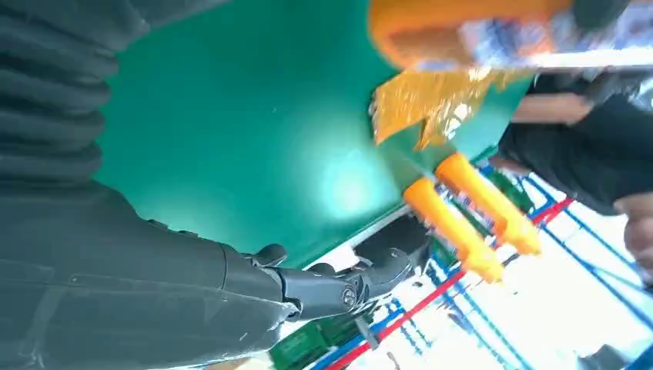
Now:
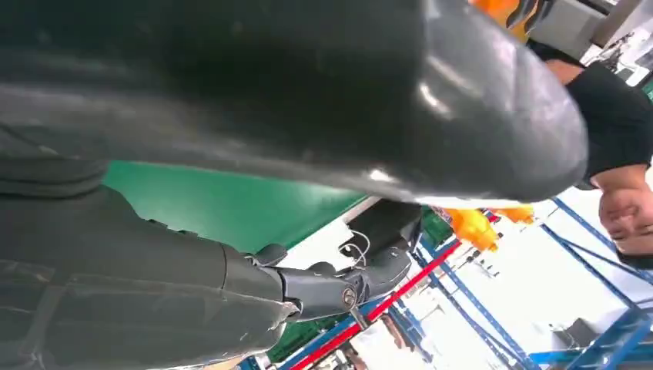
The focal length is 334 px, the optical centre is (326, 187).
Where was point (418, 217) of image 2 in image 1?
[425, 244]
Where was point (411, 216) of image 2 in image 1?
[418, 242]
